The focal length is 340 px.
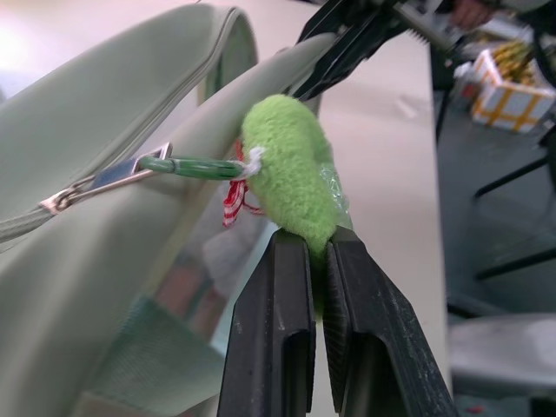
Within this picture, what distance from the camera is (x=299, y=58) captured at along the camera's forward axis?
0.15m

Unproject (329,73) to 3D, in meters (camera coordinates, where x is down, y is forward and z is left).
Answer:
(-0.073, 0.181, -0.028)

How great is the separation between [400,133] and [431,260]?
0.592ft

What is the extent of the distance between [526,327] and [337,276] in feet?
1.63

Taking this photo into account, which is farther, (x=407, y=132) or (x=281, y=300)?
(x=407, y=132)

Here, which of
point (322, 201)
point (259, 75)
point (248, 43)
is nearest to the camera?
point (322, 201)

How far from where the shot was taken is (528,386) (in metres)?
0.41

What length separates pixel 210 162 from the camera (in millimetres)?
81

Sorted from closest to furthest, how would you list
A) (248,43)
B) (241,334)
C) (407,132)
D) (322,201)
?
(241,334), (322,201), (248,43), (407,132)

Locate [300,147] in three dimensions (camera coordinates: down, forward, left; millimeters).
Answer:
(-16, 85, -6)

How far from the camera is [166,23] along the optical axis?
16.4cm

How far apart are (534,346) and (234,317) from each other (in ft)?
1.65

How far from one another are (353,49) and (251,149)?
13.1cm

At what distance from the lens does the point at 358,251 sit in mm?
76

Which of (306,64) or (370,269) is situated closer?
(370,269)

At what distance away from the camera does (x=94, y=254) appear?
0.07 m

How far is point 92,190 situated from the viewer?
85 millimetres

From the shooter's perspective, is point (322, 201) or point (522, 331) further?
point (522, 331)

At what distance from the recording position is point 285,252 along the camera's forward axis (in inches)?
2.92

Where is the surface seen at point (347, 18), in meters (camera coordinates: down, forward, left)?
(-0.105, 0.187, -0.039)

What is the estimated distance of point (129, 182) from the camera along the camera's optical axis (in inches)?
3.12
